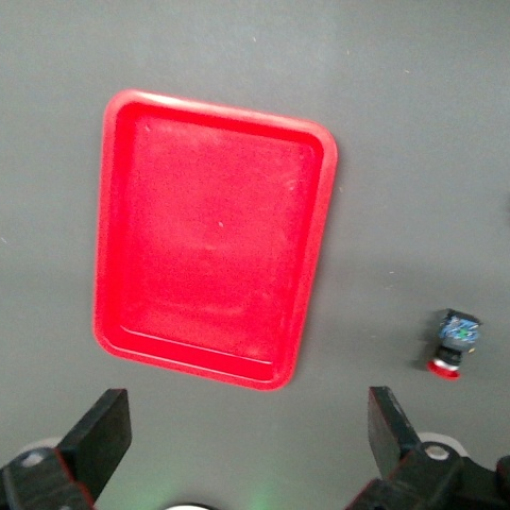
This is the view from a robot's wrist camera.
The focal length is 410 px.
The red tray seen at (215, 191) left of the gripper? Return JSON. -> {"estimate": true}
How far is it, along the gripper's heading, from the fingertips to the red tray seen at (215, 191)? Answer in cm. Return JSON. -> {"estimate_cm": 34.4}
